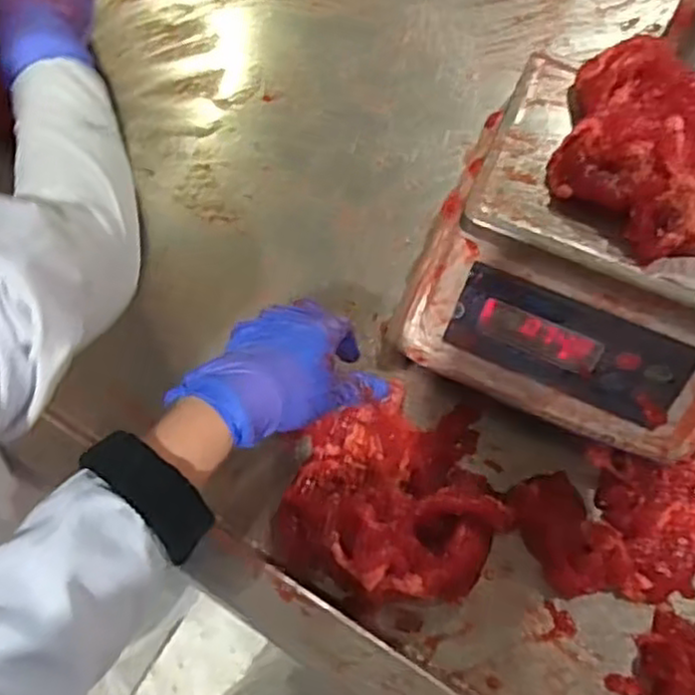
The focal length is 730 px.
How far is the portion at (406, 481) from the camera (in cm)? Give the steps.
Opposite edges: (271, 521), (513, 520)
Physical size ≈ 17.9 cm
Size in the image = √((513 - 271)² + (521 - 520)²) = 242 px
Depth = focal length × physical size / size in the image = 730 × 17.9 / 242 = 54.0 cm
